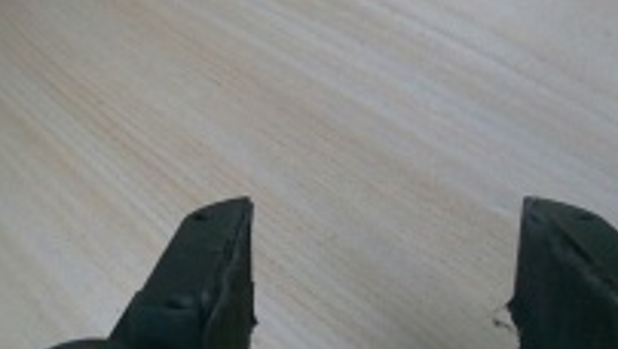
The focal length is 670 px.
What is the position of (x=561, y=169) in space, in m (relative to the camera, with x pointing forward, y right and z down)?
(0.150, 0.057, -0.001)

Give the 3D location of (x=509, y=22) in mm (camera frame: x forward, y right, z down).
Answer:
(170, 51, -39)

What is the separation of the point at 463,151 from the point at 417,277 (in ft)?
0.11

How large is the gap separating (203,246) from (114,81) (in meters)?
0.14

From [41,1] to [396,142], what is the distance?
144 mm

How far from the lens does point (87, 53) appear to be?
21.7cm

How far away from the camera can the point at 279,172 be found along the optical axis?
17.5cm

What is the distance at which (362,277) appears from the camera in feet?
0.51

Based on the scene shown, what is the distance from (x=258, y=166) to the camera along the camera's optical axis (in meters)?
0.18

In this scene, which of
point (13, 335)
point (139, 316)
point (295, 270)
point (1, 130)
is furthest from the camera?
point (1, 130)

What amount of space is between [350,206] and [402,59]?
43mm

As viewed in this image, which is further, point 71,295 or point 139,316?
point 71,295

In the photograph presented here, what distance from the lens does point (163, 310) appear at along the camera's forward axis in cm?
7.1

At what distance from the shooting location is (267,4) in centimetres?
20.0

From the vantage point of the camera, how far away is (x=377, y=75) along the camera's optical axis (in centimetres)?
17.7

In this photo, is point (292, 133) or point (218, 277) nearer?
point (218, 277)

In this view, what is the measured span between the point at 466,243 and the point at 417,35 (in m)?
0.06

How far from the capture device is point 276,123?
7.15 inches

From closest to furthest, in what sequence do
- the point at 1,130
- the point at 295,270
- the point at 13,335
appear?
the point at 295,270 < the point at 13,335 < the point at 1,130

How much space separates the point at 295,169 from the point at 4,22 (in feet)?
0.43

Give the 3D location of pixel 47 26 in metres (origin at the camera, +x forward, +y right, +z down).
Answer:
(0.230, -0.088, -0.050)

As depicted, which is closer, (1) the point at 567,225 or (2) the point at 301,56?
(1) the point at 567,225

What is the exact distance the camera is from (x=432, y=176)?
160mm
